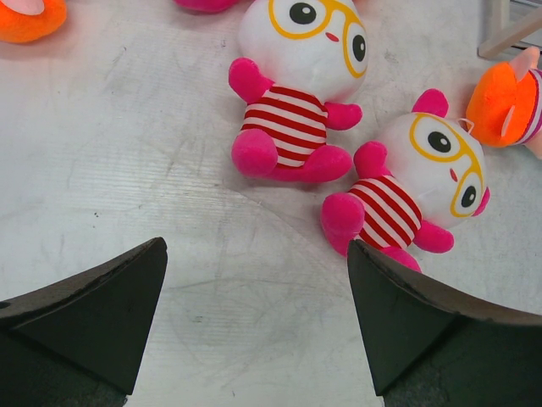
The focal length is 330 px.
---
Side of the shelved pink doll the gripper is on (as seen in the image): left
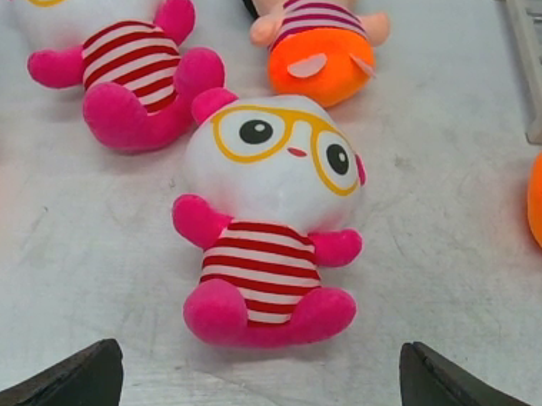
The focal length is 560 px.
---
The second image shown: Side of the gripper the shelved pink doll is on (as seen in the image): left
